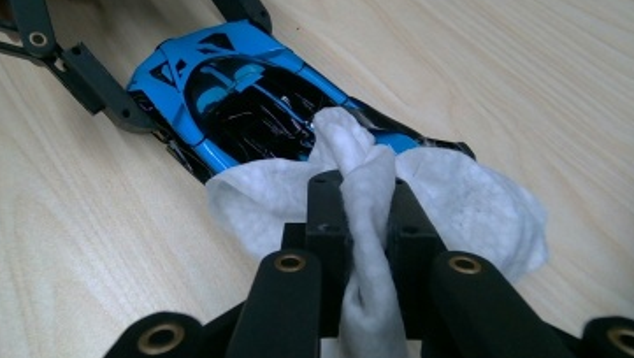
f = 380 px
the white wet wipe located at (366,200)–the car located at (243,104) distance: 7.8 centimeters
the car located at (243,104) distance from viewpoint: 14.6 centimeters
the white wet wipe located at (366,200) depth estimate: 8.8 centimeters
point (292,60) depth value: 16.1 centimeters
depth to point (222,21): 20.7 centimeters
